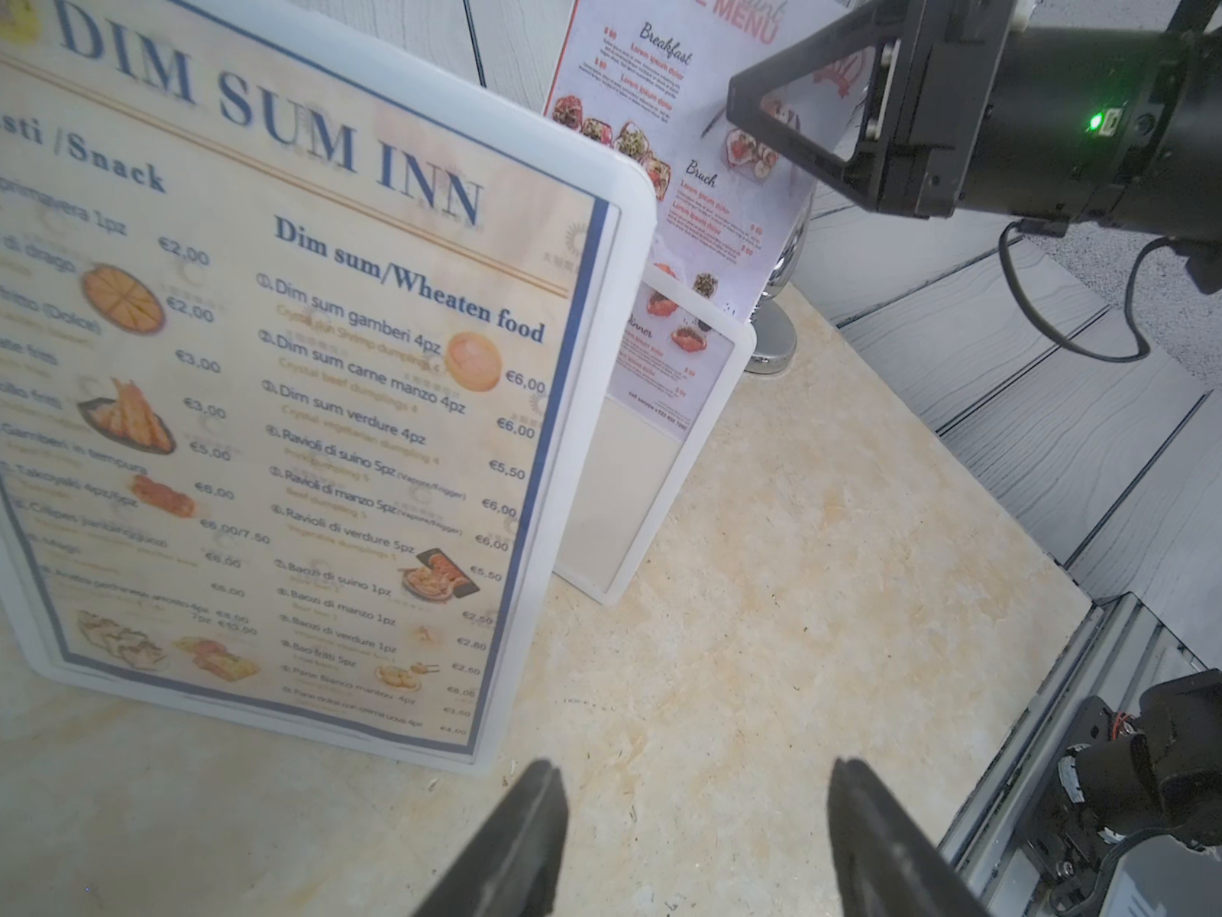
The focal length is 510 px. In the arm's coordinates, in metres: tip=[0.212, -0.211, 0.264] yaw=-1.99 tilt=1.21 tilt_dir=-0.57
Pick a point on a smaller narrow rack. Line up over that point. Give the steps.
Smaller narrow rack: pixel (630, 493)
Where the gripper would land: (516, 894)
Error right in the image ≈ 0.023 m
Error up in the image ≈ 0.190 m
Image right, in the arm's axes = (cos(yaw), sin(yaw)) = (cos(-1.99), sin(-1.99)) = (-0.407, -0.913)
Image up, in the arm's axes = (-sin(yaw), cos(yaw)) = (0.913, -0.407)
Move = error right × image right + error up × image up = 0.023 × (-0.407, -0.913) + 0.190 × (0.913, -0.407) = (0.164, -0.098) m
Goal = tip + move = (0.212, -0.211) + (0.164, -0.098) = (0.376, -0.309) m
Distance to move = √(0.164² + (-0.098)²) = 0.191 m
Lined up before moving (within 0.02 m)? 0.191 ≥ 0.02, so no
